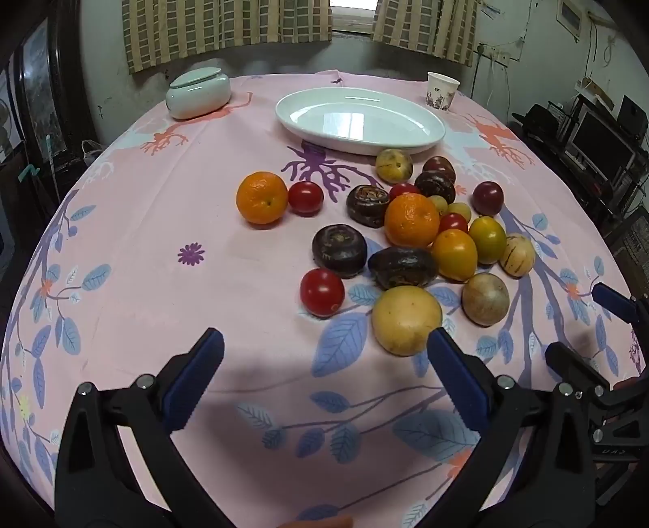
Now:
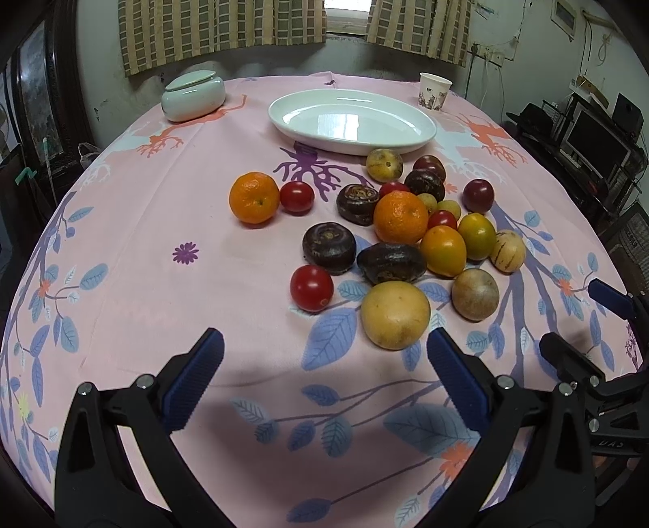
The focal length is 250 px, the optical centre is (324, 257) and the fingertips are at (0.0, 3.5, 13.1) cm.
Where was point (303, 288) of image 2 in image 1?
[313, 293]
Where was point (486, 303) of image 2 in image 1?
[497, 308]
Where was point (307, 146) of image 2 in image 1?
[315, 145]
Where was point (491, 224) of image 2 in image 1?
[501, 227]
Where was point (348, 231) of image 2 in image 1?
[358, 234]
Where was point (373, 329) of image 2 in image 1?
[385, 335]
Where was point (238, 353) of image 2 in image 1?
[245, 358]
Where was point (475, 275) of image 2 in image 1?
[486, 280]
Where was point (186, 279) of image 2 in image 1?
[190, 280]
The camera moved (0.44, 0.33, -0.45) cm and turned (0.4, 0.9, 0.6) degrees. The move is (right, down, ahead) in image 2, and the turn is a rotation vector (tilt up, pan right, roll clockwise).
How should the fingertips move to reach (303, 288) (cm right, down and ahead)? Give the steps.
In image 1: (313, 293)
Lens distortion: small
Corrected for the turn = (313, 293) rotated by (-0.4, -0.9, -0.6) degrees = (309, 295)
Shift in y = 295 - 288 = 7 px, too small to triangulate
Depth ≈ 15.8 cm
Right of the camera = (x - centre x) * depth / focal length = (303 - 324) * 15.8 / 250 = -1.3 cm
Down from the camera = (y - centre y) * depth / focal length = (288 - 257) * 15.8 / 250 = 2.0 cm
Offset = (right, down, depth) - fingertips = (-1.3, 2.0, 15.8) - (0.0, 3.5, 13.1) = (-1.3, -1.5, 2.7) cm
Between the fingers? no
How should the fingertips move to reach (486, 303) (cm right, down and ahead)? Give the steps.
In image 1: (497, 308)
Lens distortion: too large to triangulate
Depth ≈ 15.1 cm
Right of the camera ≈ 11.8 cm
Down from the camera ≈ 3.3 cm
Offset = (right, down, depth) - fingertips = (11.8, 3.3, 15.1) - (0.0, 3.5, 13.1) = (11.8, -0.2, 2.0) cm
Between the fingers? no
